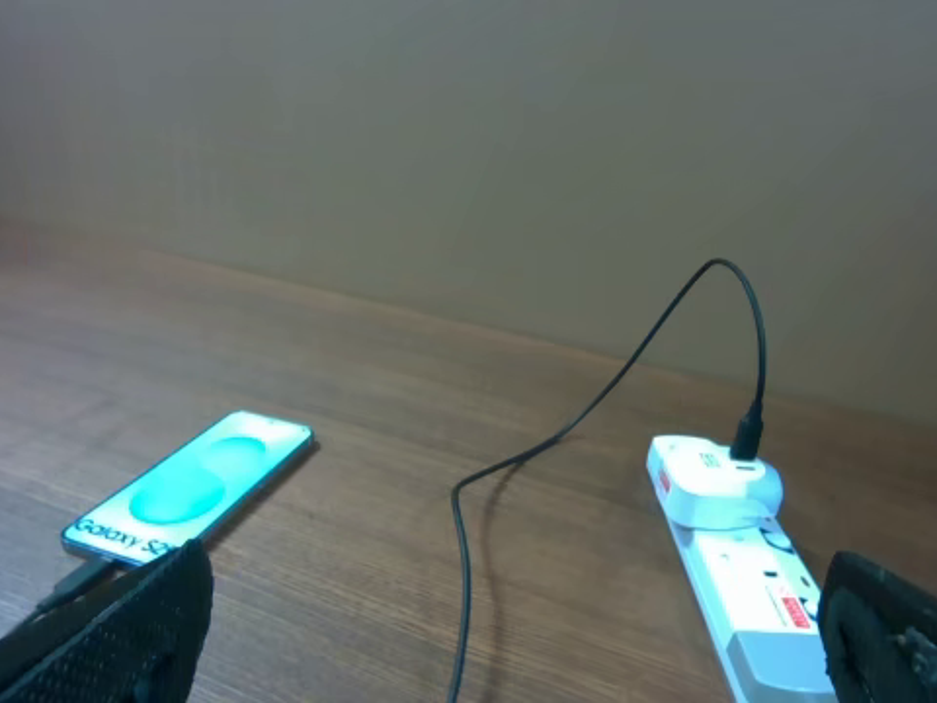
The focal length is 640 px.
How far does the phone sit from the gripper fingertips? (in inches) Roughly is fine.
13 in
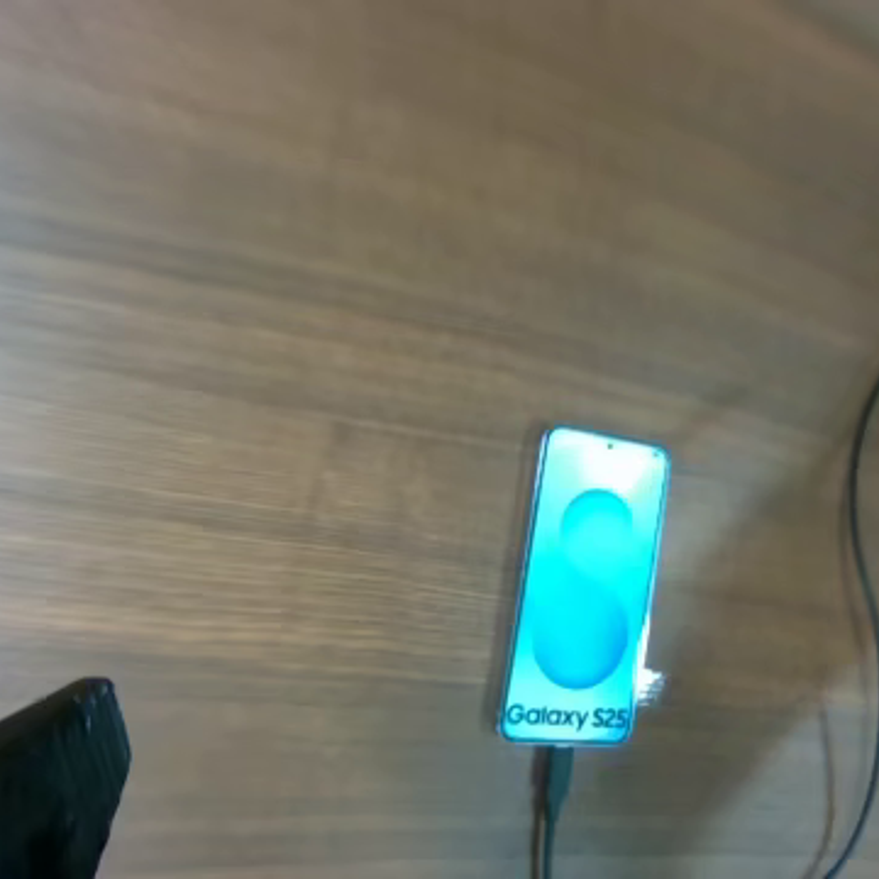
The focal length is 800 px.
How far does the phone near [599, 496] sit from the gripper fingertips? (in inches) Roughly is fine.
11 in
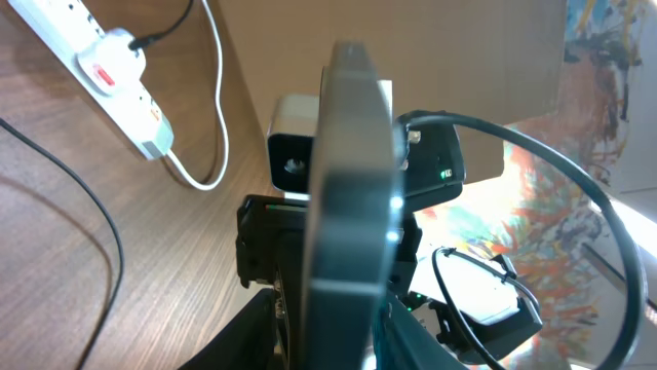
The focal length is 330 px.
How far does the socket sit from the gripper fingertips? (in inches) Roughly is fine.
15 in
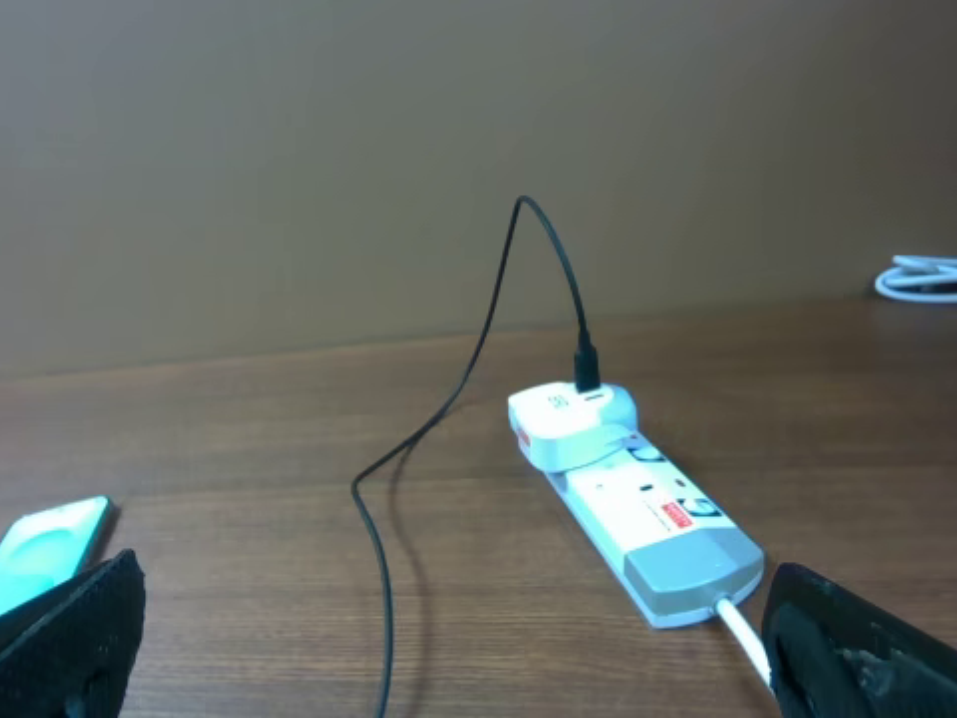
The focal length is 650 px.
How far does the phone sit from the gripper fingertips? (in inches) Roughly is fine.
16 in
